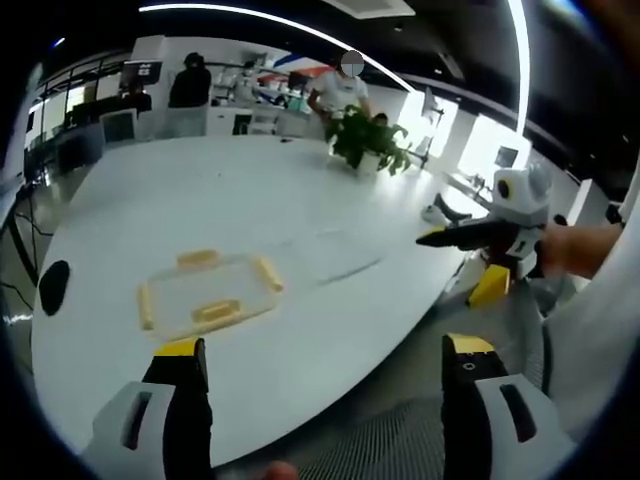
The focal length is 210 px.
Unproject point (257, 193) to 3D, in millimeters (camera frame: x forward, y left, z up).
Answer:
(498, 168, 117)

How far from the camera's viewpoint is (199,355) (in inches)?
3.01

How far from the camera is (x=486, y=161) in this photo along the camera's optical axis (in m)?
3.84

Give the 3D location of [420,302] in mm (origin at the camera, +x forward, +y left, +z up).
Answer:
(345, -171, -111)

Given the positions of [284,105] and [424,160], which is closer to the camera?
[424,160]

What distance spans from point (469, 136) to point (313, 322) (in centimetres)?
595.3

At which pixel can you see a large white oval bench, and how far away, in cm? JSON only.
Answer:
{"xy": [250, 200], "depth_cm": 46.3}

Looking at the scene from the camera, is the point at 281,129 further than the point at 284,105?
No

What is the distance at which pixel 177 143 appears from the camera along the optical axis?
27.76 inches

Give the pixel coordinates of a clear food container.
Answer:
(208, 292)

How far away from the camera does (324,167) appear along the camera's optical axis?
83.4 centimetres

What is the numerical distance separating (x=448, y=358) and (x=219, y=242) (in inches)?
13.65

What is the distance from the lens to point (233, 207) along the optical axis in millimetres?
419

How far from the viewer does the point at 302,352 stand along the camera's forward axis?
22.3 cm

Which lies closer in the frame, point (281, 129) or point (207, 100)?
point (207, 100)

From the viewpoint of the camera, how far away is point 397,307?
32.2 cm

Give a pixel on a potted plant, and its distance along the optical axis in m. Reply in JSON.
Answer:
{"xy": [368, 140], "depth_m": 0.747}

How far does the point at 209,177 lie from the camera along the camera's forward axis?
0.51 m

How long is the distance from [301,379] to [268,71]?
5684 millimetres

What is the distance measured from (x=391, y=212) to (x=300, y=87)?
384.6 centimetres
